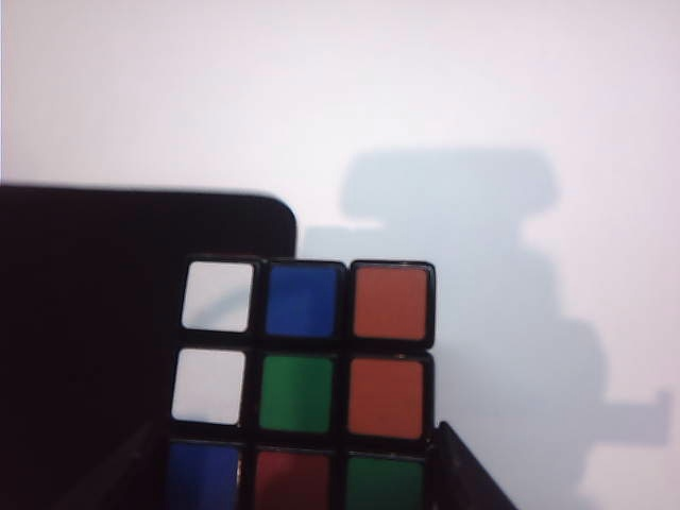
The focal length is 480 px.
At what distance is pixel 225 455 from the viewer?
0.312ft

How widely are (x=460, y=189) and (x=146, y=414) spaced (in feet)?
0.52

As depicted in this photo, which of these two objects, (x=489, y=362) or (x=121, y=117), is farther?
(x=121, y=117)

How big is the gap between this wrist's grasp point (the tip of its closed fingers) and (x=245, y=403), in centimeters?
1.3

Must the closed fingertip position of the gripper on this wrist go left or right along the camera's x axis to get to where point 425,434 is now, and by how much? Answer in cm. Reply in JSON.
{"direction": "right", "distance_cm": 2.4}

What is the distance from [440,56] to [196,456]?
17.0 cm

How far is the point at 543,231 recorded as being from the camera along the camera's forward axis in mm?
189

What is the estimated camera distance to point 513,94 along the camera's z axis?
7.57 inches

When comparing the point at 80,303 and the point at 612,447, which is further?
the point at 80,303

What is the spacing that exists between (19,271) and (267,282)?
0.17m

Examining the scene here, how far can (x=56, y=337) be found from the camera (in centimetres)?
20.8

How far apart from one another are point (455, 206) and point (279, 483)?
0.13m

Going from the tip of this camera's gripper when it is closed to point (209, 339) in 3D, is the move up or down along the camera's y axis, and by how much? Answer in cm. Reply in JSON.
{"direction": "up", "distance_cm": 1.9}

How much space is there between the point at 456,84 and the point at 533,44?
3.3 centimetres

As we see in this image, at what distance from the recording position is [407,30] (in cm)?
19.8

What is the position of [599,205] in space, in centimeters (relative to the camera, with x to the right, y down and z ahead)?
(9.8, -1.8, 18.7)

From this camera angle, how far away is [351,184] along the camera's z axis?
7.83 inches

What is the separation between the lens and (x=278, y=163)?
8.00 inches

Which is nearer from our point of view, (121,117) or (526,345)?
(526,345)

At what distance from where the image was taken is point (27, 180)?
0.22 meters

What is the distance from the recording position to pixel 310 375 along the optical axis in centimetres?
9.7

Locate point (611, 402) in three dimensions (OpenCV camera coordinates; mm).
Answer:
(100, 56, 183)

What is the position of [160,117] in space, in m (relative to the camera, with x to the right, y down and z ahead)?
(-0.080, -0.059, 0.210)

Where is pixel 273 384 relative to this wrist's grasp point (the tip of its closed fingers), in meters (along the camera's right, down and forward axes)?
(-0.006, -0.011, 0.002)

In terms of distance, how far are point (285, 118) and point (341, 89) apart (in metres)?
0.03
